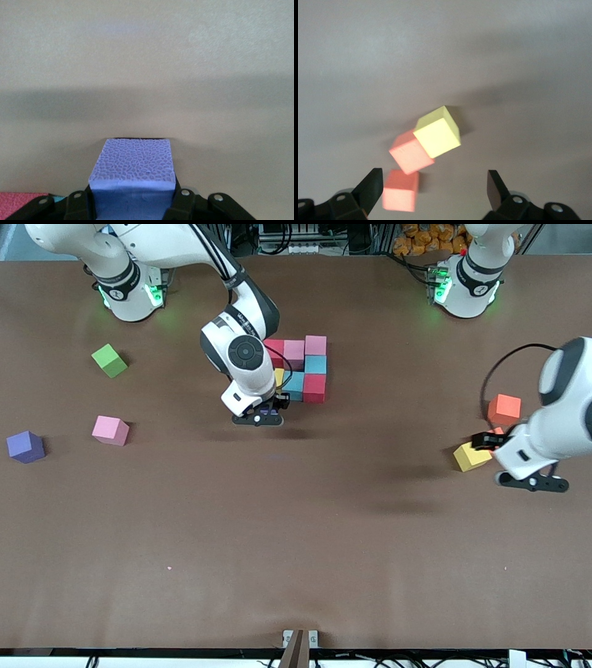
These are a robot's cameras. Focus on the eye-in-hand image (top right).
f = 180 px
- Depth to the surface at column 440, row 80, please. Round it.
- The z-distance from the camera to the surface at column 440, row 80 is 34 cm.
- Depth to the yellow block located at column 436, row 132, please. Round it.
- The z-distance from the camera to the yellow block located at column 436, row 132 is 30 cm.
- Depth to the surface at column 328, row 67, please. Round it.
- The z-distance from the camera to the surface at column 328, row 67 is 33 cm.
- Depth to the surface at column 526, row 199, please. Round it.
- The z-distance from the camera to the surface at column 526, row 199 is 11 cm.
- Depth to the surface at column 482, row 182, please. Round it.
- The z-distance from the camera to the surface at column 482, row 182 is 42 cm.
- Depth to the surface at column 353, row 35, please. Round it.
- The z-distance from the camera to the surface at column 353, row 35 is 31 cm.
